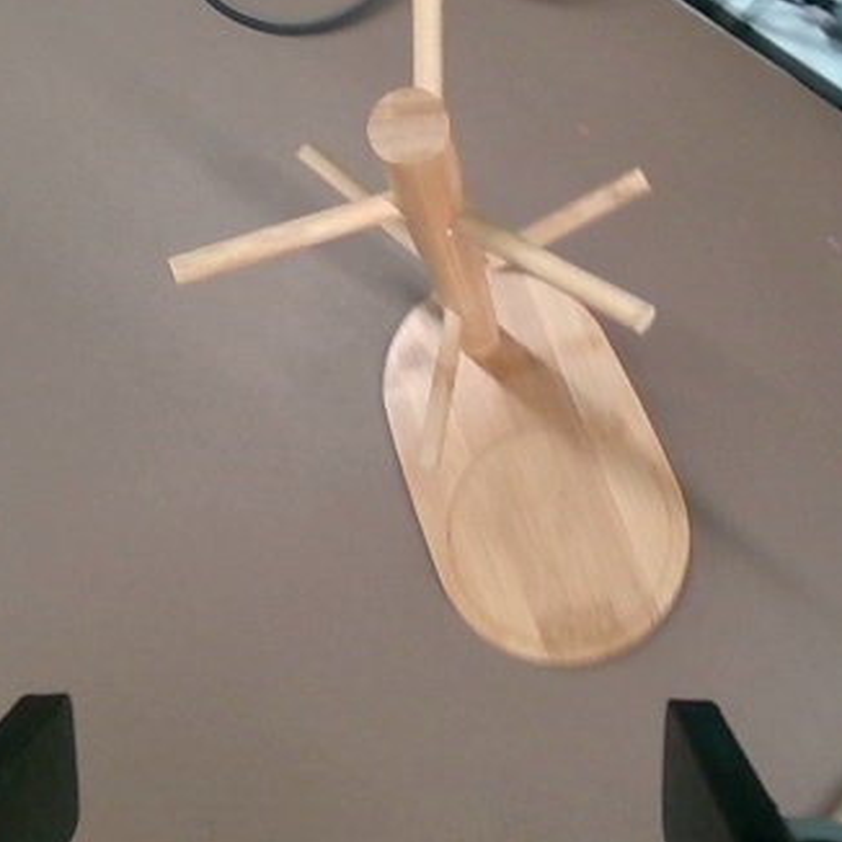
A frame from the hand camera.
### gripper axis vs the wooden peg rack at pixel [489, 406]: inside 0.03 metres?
No.

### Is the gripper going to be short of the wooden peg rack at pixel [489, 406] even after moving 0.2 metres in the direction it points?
Yes.

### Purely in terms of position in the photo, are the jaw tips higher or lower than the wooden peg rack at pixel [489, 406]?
Lower.

